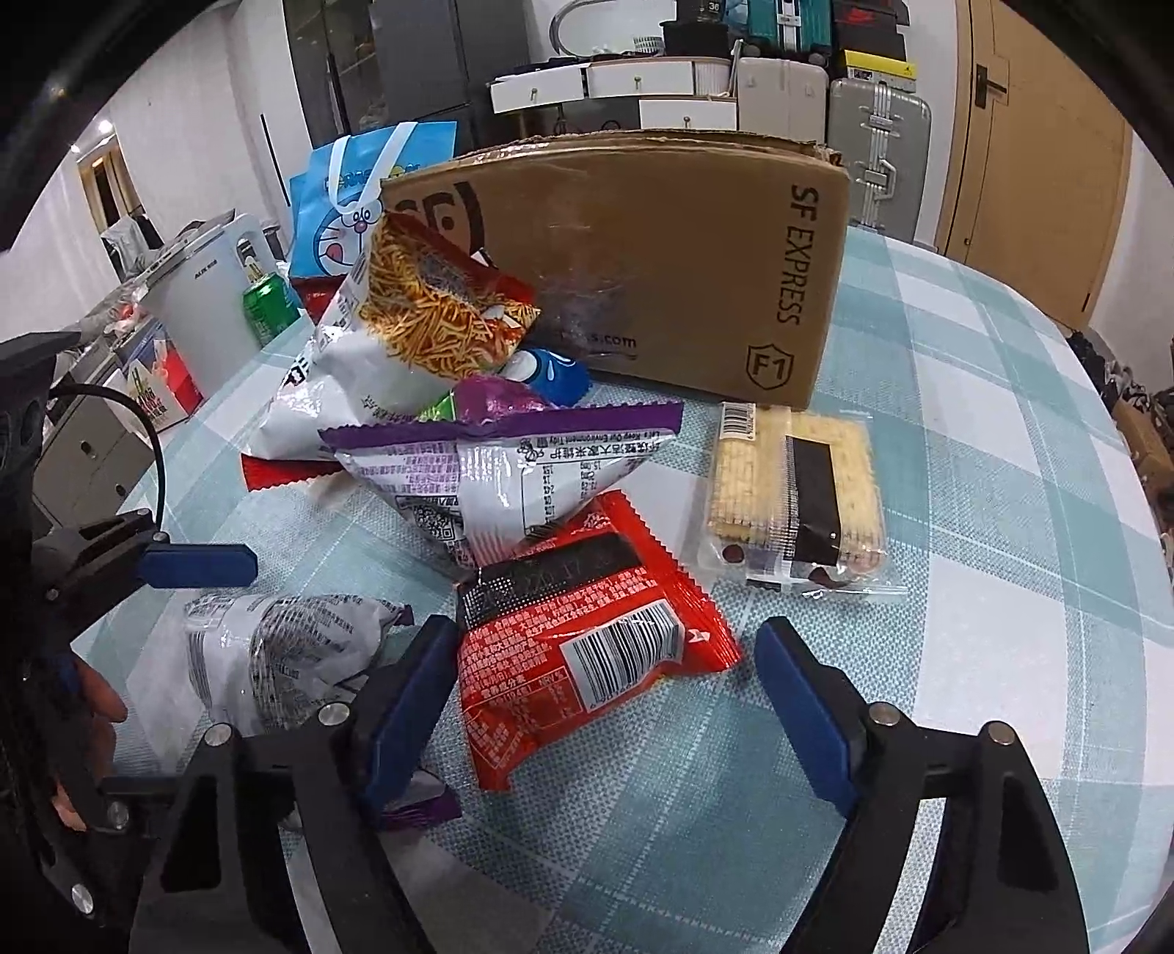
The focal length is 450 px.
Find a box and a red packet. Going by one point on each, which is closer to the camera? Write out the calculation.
Box: at (687, 256), depth: about 15.1 cm
Red packet: at (572, 627), depth: about 10.8 cm
Comparison: 10.8 < 15.1
Answer: red packet
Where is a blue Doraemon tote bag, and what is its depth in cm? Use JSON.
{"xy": [336, 210], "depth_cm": 45.8}
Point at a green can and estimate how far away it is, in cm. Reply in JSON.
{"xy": [271, 310], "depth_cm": 45.8}
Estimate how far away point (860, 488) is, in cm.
15.1
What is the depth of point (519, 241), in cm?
17.4
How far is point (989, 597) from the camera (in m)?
0.133
